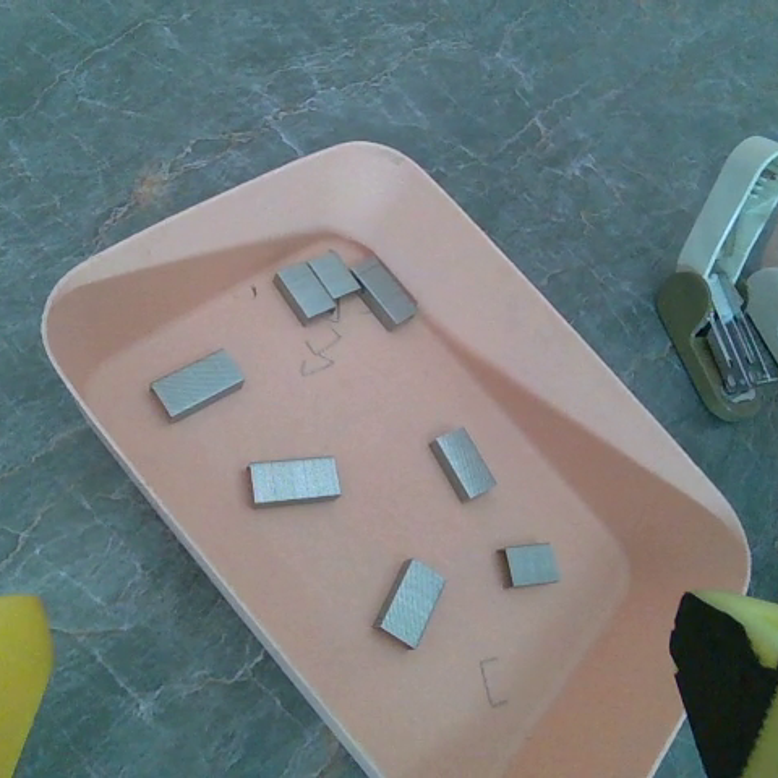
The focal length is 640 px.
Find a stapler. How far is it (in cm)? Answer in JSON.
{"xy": [756, 292], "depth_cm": 29.6}
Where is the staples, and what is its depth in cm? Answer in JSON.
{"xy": [295, 480], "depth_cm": 18.9}
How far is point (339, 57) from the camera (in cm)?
28.6
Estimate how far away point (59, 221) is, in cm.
20.6
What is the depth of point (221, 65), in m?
0.259
